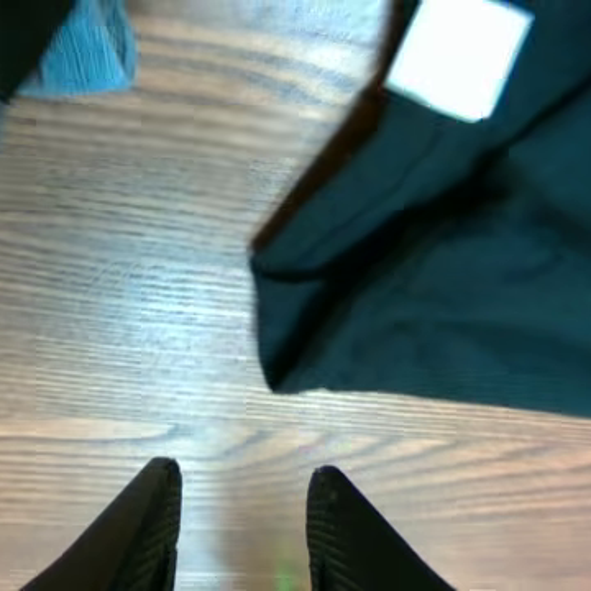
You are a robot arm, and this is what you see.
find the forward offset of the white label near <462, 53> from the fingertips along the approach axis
10.2 centimetres.

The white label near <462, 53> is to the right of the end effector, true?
Yes.

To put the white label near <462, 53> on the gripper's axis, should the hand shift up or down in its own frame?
Up.

